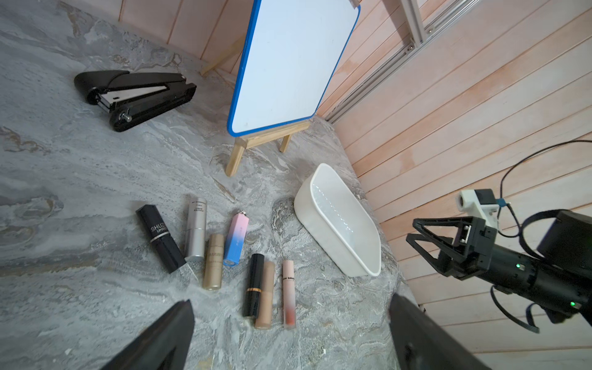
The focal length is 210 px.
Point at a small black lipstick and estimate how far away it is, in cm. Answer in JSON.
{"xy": [161, 239], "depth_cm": 22.7}
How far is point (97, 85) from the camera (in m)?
0.241
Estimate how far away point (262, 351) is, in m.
0.265
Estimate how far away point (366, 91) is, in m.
0.765
